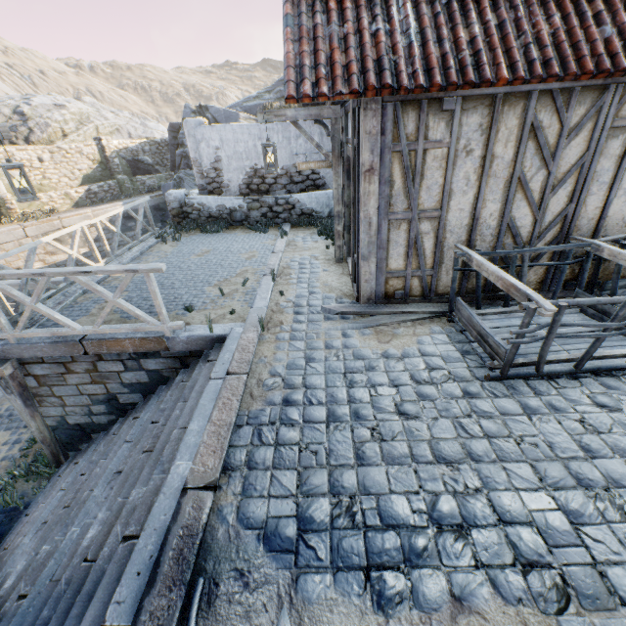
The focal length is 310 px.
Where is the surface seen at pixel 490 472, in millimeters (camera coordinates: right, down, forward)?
(1502, 1353, 2648)

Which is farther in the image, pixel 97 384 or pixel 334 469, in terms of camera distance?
pixel 97 384

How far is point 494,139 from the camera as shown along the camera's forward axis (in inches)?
157

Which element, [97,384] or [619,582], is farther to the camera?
[97,384]

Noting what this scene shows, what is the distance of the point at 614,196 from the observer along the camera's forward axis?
432cm

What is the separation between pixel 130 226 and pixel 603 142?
18.9m

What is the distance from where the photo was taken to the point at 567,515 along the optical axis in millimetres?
2326

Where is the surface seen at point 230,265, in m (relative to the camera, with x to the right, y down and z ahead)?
(-1.96, -1.13, 7.44)

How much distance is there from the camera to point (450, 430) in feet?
9.96

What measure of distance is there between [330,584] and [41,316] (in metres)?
6.58

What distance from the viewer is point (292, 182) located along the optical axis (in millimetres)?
10180

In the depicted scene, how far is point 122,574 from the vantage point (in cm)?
233

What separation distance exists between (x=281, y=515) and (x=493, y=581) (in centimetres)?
149

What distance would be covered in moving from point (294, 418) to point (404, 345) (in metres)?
1.85

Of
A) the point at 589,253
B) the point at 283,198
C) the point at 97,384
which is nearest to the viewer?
the point at 589,253

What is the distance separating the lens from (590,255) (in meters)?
4.37

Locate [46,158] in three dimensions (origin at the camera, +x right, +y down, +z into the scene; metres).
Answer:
(-13.51, -7.81, 15.86)

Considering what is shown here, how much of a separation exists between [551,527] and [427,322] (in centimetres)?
284

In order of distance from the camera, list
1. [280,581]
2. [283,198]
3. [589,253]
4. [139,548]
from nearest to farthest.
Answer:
[280,581] < [139,548] < [589,253] < [283,198]

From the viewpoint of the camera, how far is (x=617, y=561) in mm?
2068

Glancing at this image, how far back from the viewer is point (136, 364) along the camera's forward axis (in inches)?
207

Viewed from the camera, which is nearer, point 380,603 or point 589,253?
point 380,603

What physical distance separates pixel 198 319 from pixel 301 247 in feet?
12.6
